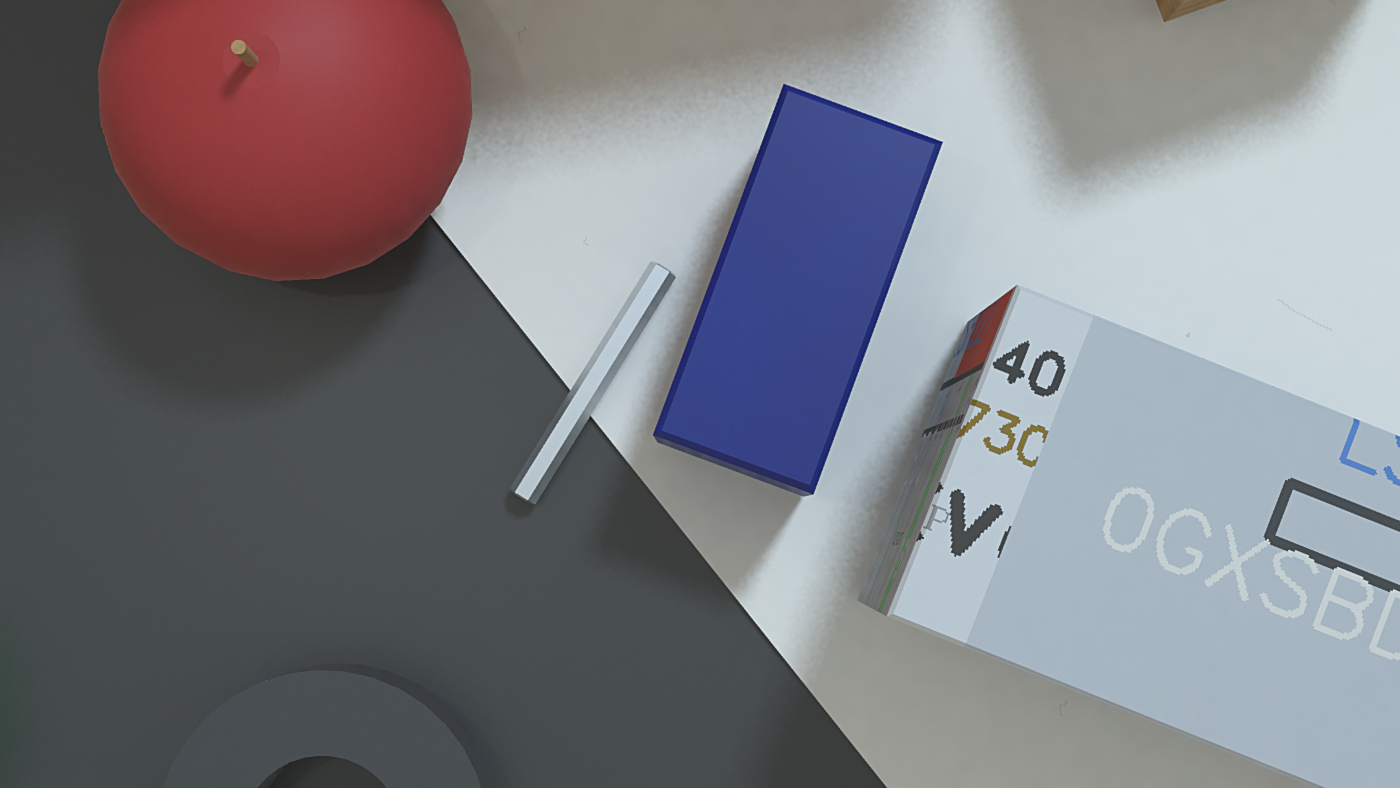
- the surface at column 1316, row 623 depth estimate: 35.4 cm
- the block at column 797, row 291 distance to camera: 38.7 cm
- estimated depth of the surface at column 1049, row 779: 42.2 cm
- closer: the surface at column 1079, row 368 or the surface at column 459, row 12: the surface at column 1079, row 368
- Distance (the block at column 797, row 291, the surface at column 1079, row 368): 5.8 cm
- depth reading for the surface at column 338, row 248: 38.5 cm
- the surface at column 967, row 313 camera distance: 42.8 cm
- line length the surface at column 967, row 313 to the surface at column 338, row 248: 13.0 cm
